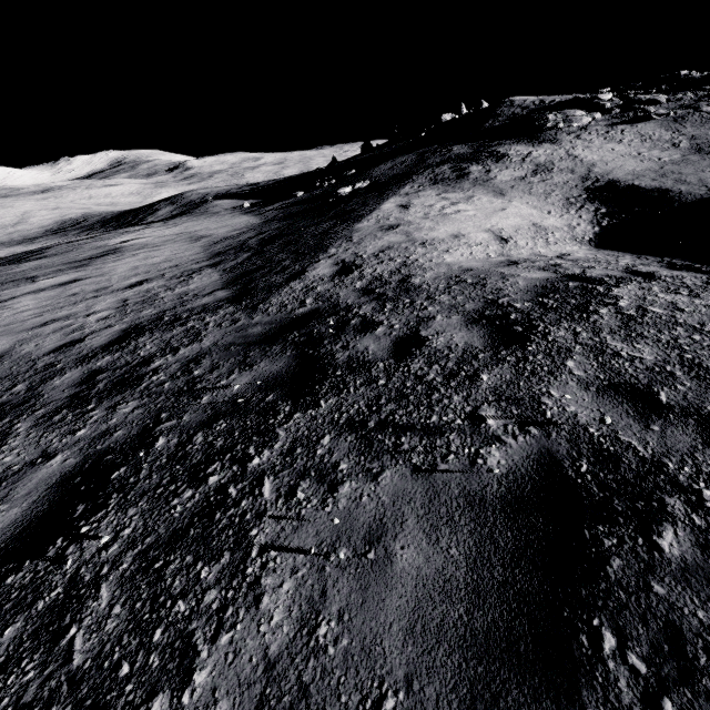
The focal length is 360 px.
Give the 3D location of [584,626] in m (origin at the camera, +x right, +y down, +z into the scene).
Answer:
(0.89, 1.06, 1.39)

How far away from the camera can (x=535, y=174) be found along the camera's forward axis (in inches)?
596

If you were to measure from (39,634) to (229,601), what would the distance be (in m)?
0.96

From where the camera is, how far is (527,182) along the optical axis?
14195 mm

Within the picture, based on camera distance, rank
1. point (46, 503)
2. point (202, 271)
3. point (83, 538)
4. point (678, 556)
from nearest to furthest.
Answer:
1. point (678, 556)
2. point (83, 538)
3. point (46, 503)
4. point (202, 271)

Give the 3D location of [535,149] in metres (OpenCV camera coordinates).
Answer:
(9.42, -10.75, 18.55)

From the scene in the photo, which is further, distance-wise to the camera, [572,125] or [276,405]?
[572,125]

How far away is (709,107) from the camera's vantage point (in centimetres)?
1912

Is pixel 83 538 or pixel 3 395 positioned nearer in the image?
pixel 83 538

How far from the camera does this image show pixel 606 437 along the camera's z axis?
7.31ft

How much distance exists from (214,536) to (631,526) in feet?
7.21

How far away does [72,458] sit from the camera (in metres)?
3.08

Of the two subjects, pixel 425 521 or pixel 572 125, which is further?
pixel 572 125

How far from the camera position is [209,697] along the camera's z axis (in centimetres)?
140

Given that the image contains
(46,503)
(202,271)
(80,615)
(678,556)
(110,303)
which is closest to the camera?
(678,556)

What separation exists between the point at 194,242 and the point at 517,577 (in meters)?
16.2

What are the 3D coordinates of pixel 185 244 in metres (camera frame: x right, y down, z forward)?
(-6.92, -4.52, 14.52)

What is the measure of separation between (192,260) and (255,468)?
35.3ft

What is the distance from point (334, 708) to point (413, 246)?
7.72 meters

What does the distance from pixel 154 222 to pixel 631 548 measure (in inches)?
1183

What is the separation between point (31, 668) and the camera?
1.62 m

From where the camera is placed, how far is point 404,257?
7.35m

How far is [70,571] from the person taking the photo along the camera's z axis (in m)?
2.04
